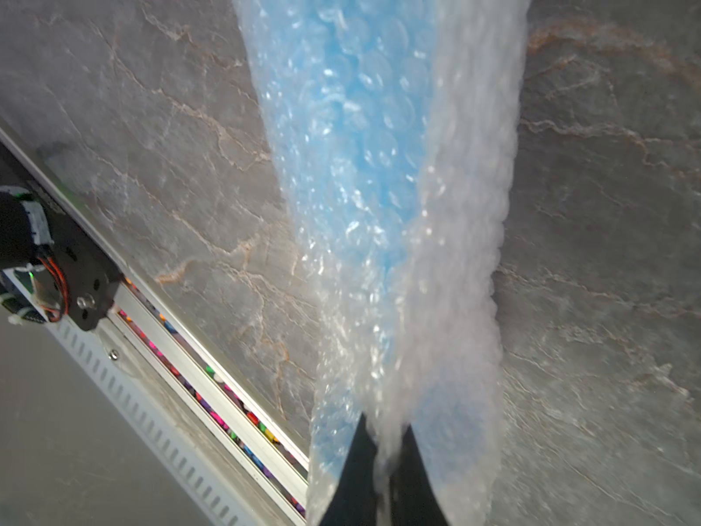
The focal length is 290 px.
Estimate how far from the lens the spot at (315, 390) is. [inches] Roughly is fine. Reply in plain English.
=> Around 8 inches.
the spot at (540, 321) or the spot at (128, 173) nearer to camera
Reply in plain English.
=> The closer one is the spot at (540, 321).
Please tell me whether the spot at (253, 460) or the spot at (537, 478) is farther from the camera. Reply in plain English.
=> The farther one is the spot at (253, 460).
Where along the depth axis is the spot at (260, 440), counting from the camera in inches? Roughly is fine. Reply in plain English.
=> 10 inches, roughly.
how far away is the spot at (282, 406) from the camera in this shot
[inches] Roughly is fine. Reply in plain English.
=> It's 9 inches away.
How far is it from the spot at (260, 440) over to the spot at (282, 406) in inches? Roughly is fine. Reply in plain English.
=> Estimated: 2 inches.
